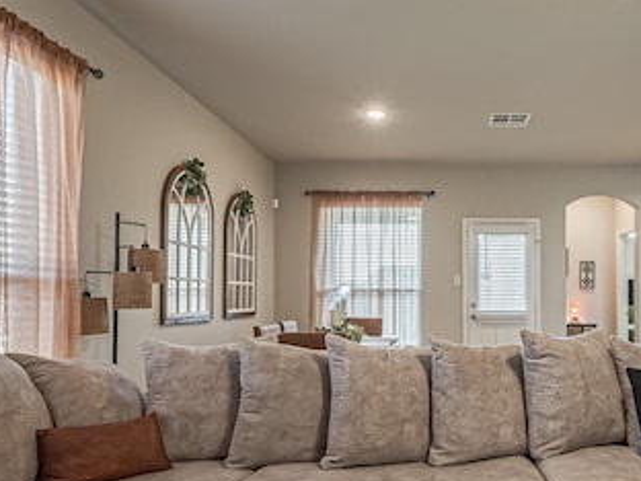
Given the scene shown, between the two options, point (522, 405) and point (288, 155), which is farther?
point (288, 155)

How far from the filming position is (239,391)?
245 centimetres

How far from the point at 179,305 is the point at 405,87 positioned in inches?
90.9

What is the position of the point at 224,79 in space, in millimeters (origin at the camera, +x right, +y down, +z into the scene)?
(-619, -1131, 4375)

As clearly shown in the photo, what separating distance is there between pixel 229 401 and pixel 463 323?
4.47 metres

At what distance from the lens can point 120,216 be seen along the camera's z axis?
3.72 metres

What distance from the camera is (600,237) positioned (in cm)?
855

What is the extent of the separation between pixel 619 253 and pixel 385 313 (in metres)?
4.20

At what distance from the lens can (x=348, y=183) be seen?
22.1 ft

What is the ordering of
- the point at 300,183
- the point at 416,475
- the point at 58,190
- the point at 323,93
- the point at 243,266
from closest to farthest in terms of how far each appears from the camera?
the point at 416,475, the point at 58,190, the point at 323,93, the point at 243,266, the point at 300,183

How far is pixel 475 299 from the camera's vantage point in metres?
6.42

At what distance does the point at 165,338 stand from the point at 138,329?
0.35 m

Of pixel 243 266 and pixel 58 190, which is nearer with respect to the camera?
pixel 58 190

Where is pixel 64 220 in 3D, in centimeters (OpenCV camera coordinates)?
(-119, -8, 311)

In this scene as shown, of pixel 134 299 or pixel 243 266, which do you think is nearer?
pixel 134 299

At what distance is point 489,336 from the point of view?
6367mm

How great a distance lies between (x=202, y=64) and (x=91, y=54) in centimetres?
78

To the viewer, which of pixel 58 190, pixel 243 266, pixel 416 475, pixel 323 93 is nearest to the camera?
pixel 416 475

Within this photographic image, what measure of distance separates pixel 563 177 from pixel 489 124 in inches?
77.7

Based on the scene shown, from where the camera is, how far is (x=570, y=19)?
2.99m

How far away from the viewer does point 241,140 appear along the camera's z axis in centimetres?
587

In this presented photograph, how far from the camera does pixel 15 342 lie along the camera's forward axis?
281cm

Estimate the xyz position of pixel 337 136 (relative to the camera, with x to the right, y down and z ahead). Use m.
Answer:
(0.22, -1.00, 5.69)
